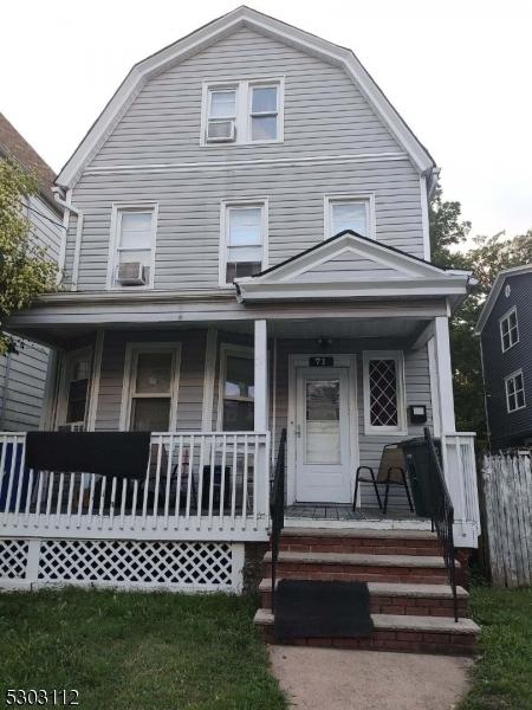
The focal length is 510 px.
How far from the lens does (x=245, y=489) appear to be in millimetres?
5223

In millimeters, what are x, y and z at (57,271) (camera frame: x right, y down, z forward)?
(-3194, -1276, 7840)

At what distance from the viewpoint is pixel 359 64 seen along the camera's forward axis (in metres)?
8.48

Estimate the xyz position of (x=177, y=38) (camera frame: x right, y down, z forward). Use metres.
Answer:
(-1.54, -5.53, 8.95)

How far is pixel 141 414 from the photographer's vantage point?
25.5 feet

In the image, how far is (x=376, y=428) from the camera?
7.40 metres

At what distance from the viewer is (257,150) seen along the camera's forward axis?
859 centimetres

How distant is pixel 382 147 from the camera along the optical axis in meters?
8.34

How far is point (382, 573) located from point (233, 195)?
20.2 feet

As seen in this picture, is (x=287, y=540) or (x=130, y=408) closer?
(x=287, y=540)

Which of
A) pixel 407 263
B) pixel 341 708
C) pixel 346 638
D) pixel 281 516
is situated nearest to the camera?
pixel 341 708

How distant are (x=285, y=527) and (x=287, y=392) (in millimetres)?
2581

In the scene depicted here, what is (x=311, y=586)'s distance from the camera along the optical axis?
4473mm

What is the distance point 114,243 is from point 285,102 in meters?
3.77

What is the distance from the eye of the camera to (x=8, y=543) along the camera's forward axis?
5.76 meters

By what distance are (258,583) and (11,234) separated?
5.02 meters

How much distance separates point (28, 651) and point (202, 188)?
22.8 feet

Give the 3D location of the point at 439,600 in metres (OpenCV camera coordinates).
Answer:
(1.43, 2.03, 4.24)

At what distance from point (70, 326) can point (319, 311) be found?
11.2 ft

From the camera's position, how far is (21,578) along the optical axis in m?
5.64

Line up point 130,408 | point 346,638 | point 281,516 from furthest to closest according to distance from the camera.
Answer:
point 130,408 > point 281,516 > point 346,638

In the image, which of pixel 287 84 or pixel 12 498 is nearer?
pixel 12 498

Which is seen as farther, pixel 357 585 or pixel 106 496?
pixel 106 496
